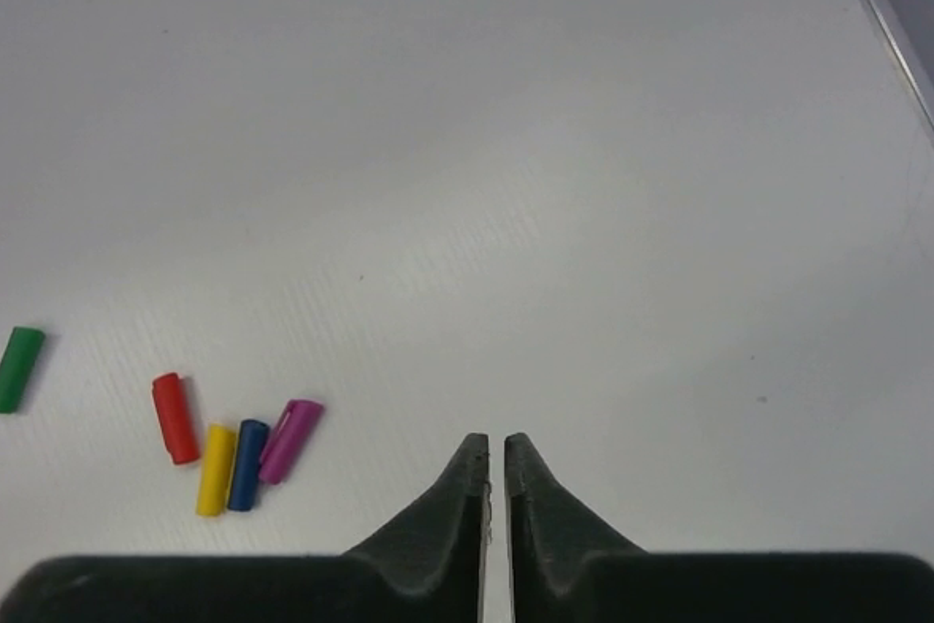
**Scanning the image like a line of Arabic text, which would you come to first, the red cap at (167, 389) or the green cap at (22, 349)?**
the red cap

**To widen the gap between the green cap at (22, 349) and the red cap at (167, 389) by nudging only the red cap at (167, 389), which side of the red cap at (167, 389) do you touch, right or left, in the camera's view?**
left

